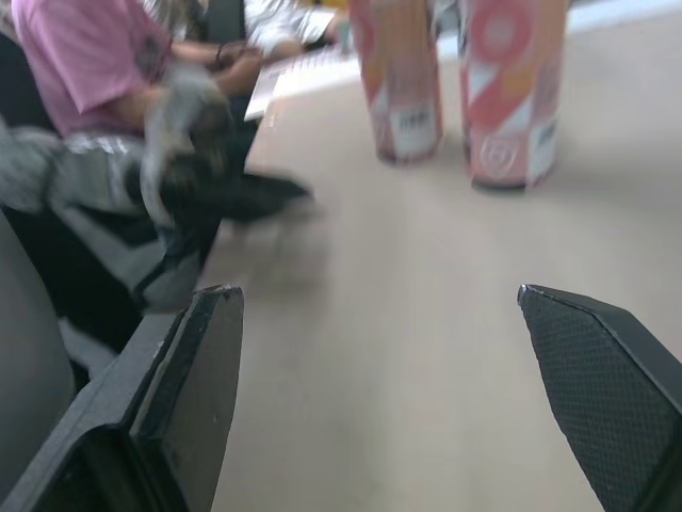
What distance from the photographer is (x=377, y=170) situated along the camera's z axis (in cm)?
38.2

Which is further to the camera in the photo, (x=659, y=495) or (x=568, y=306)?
(x=568, y=306)

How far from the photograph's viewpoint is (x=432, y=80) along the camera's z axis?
344 mm

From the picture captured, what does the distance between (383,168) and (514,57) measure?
0.512ft

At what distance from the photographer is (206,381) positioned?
72 mm

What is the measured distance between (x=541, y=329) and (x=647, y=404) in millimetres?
34

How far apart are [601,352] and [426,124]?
319 millimetres

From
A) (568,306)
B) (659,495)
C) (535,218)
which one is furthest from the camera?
(535,218)

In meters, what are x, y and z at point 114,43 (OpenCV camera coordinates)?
(-0.495, -0.461, 0.896)

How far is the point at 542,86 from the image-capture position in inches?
10.22

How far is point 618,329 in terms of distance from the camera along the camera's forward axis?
0.233ft

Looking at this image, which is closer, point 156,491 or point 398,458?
point 156,491

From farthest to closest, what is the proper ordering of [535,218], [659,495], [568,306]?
[535,218] → [568,306] → [659,495]

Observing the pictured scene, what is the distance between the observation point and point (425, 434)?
0.187 metres

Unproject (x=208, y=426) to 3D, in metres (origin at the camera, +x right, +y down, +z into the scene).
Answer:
(-0.023, 0.029, 0.072)

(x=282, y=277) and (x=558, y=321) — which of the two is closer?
(x=558, y=321)

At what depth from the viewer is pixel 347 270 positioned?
29.1 cm

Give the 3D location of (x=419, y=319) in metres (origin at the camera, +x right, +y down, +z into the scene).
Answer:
(0.044, 0.036, 0.240)

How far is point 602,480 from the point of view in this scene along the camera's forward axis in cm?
7.1

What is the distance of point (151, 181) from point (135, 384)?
0.270 m

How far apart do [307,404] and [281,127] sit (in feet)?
1.293

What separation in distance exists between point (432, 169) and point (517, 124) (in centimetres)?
9.3

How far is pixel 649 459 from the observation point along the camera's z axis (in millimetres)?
61
